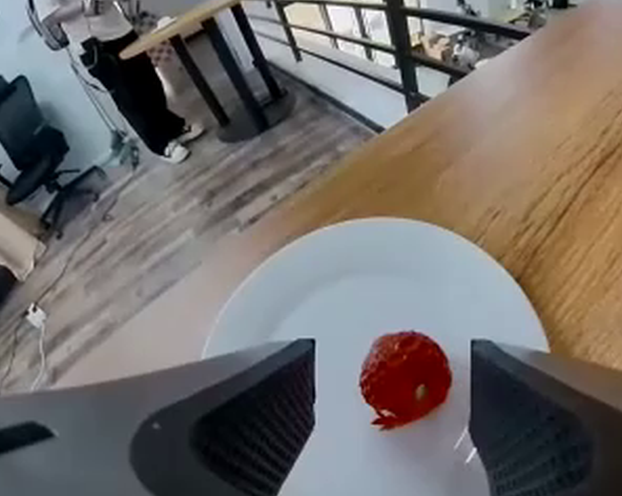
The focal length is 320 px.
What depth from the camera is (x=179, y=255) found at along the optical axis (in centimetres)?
135.3

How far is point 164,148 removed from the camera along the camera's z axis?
182.5 cm

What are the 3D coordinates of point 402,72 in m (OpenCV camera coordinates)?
(0.312, -0.633, 1.006)

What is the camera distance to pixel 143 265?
1.41 metres

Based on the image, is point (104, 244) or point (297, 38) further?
point (297, 38)

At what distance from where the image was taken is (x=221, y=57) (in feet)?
4.54

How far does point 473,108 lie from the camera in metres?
0.19

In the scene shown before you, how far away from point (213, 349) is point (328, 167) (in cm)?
122.2

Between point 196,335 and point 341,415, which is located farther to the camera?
point 196,335

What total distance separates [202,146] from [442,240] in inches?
76.42

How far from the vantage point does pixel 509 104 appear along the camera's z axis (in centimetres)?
18.3

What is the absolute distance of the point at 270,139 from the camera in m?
1.61

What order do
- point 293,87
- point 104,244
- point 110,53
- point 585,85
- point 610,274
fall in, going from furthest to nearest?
point 293,87 → point 104,244 → point 110,53 → point 585,85 → point 610,274

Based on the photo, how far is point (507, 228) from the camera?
139mm

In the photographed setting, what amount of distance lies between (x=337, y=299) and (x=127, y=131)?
266.6 centimetres

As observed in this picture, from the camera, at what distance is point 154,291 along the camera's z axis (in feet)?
4.24

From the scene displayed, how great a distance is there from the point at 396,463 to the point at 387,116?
1.38 metres

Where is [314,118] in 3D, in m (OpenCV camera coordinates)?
(-0.001, -0.671, 1.594)

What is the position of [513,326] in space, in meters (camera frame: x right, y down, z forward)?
(0.081, 0.035, 0.114)

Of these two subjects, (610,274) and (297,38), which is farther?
(297,38)

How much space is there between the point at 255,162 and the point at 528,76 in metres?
1.45

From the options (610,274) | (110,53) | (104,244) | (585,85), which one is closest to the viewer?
(610,274)

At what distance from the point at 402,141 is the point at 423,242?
0.09 metres
